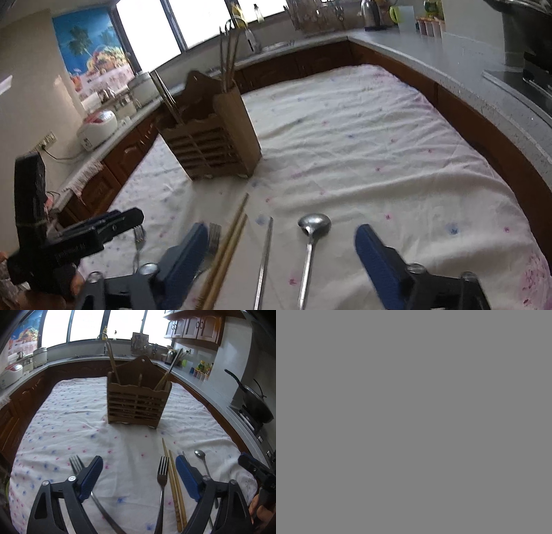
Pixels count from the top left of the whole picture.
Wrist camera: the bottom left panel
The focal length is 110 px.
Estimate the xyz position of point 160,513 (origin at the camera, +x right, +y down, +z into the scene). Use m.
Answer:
(0.037, 0.152, 0.141)

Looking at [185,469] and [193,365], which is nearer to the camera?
[185,469]

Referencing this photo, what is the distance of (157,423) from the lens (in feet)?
0.970

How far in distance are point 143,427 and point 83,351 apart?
1.797 m

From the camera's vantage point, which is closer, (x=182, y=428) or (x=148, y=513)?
(x=148, y=513)

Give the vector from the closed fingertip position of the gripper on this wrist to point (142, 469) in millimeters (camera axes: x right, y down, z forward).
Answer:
(5, 50, 75)

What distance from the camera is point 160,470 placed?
0.209 meters

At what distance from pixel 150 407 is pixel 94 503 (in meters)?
0.243

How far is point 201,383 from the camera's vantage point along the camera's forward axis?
0.762m

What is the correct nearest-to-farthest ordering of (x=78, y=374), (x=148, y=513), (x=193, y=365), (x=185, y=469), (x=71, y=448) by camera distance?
(x=185, y=469)
(x=148, y=513)
(x=71, y=448)
(x=78, y=374)
(x=193, y=365)

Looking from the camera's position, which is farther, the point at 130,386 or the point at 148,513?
the point at 130,386

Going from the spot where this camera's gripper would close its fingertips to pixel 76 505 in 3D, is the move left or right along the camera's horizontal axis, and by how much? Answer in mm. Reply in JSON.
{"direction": "left", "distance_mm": 38}

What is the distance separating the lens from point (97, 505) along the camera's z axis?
0.134 metres

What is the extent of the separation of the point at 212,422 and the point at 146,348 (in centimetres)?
148.6

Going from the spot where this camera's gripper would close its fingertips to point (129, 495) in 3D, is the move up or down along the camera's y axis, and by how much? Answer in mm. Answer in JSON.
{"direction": "down", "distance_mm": 85}

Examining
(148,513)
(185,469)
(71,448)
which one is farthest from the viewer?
(71,448)

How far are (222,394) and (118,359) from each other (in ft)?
3.730

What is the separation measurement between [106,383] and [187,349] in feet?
5.182

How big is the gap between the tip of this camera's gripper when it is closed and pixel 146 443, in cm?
12.7

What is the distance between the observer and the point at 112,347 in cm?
130.0

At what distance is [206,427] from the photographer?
1.171ft

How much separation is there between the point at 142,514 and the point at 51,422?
336 mm

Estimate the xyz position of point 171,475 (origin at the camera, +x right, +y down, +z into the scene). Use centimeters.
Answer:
(6.6, 10.2, 20.1)

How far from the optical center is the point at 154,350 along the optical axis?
1.310 metres

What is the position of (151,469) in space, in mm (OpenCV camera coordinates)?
(25, 88, 207)

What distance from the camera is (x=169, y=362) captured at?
1199mm

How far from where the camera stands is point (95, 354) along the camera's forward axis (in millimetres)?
1236
